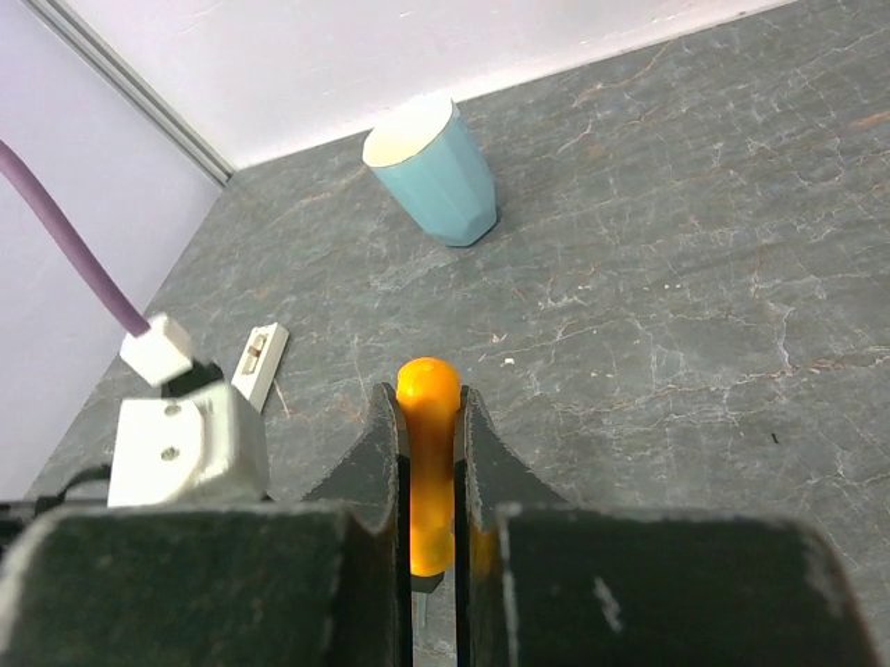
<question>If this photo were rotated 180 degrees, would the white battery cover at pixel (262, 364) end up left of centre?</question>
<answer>no</answer>
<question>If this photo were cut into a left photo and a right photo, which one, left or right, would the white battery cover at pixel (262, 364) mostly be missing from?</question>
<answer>right</answer>
